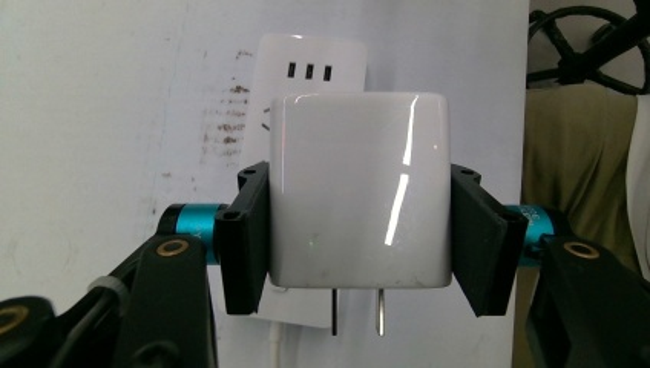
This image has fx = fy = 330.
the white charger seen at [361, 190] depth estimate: 3 inches
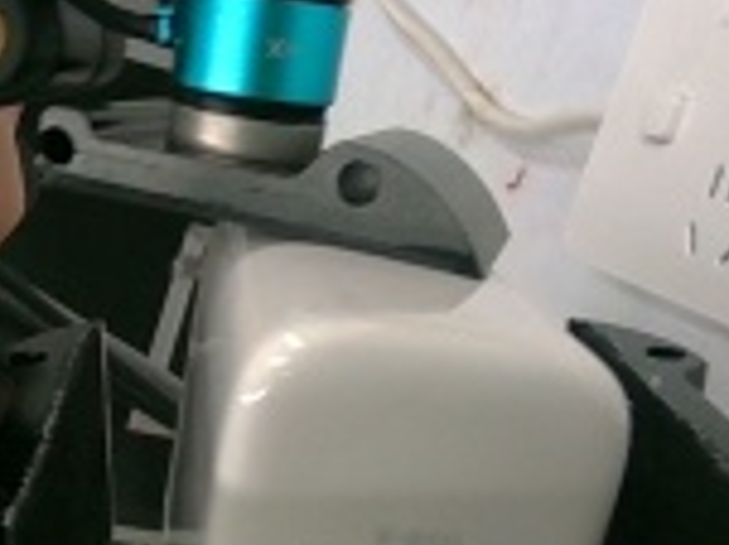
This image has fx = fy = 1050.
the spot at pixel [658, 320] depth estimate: 12 inches
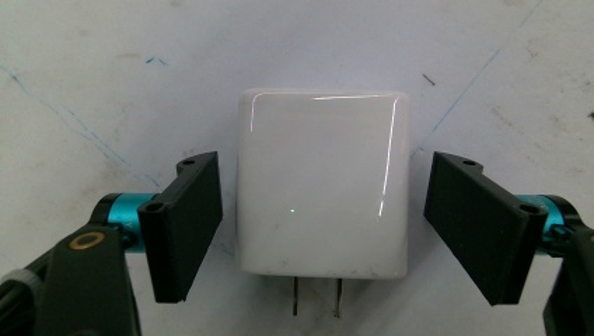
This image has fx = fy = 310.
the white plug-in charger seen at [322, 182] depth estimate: 3 inches
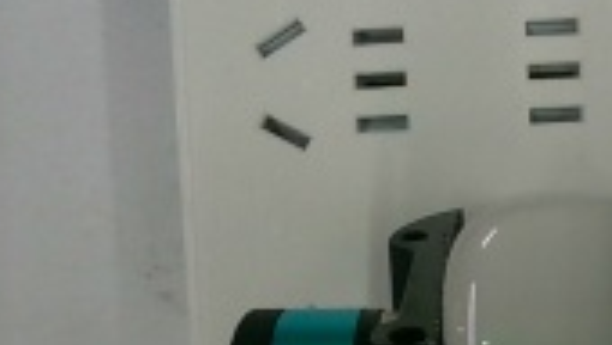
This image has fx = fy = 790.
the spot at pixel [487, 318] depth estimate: 3 inches
